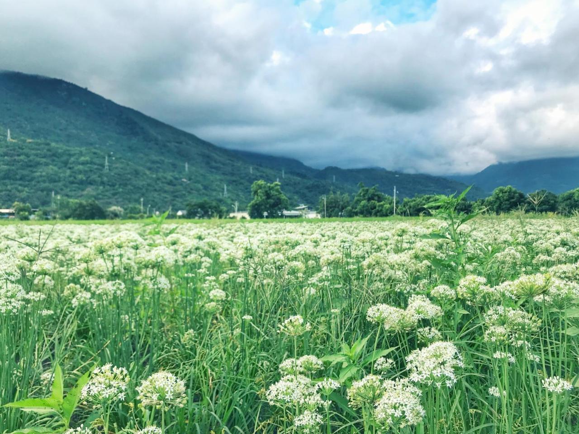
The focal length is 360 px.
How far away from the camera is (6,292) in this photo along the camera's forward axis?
11.9ft

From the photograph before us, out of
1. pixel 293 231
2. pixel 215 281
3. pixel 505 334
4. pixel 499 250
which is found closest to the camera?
pixel 505 334

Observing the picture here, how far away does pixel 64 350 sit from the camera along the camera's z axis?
472cm

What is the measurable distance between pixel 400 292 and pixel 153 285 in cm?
303

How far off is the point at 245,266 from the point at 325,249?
1316mm

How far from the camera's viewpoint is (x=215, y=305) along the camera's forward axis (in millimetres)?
4562

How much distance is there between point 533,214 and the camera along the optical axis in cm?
1805

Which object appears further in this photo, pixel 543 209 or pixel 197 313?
pixel 543 209

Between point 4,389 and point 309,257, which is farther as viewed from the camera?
point 309,257

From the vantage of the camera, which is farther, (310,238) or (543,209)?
(543,209)

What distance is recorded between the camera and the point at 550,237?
6957 mm

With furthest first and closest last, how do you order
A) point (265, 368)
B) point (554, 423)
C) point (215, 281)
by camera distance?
point (215, 281), point (265, 368), point (554, 423)

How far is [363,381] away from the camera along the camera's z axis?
6.79 ft

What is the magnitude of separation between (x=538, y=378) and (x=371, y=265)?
251 cm

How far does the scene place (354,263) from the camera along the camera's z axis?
6082 mm

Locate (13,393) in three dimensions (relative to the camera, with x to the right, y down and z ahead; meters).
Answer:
(-2.55, 1.64, 3.37)

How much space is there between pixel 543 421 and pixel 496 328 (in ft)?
2.12

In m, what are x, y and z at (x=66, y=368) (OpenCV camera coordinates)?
(-2.51, 1.71, 4.10)

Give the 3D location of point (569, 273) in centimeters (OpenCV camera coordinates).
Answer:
(272, 55, 354)

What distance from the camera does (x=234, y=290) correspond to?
593cm

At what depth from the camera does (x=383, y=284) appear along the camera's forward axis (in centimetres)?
468

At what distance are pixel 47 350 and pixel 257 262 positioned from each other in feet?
9.41

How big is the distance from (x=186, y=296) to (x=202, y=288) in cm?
130
